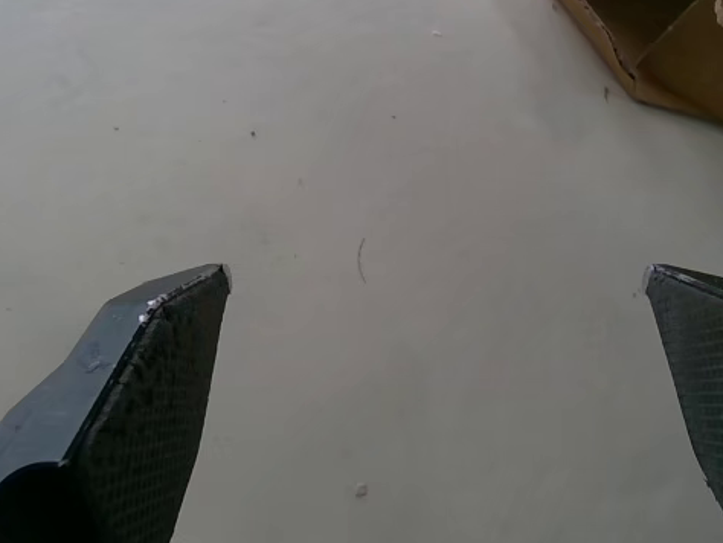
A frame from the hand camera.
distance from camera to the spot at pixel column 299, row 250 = 13.5 cm
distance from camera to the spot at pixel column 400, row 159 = 15.2 cm
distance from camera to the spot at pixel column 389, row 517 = 11.2 cm
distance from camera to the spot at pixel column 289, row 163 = 14.4 cm
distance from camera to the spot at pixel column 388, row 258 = 14.0 cm
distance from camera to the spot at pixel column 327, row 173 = 14.6 cm
